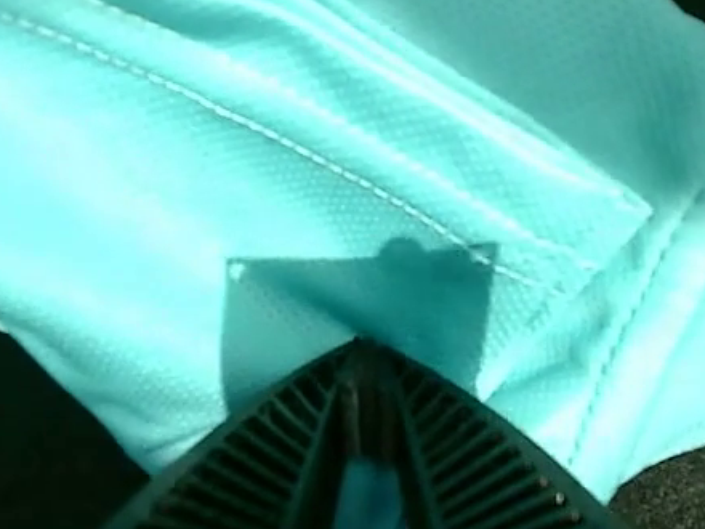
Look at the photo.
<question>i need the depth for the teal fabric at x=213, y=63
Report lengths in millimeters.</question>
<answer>~119 mm</answer>
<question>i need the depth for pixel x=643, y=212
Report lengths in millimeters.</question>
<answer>~117 mm</answer>
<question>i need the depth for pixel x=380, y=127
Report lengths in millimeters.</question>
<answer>~118 mm</answer>
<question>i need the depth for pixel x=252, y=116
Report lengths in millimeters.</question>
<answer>~120 mm</answer>
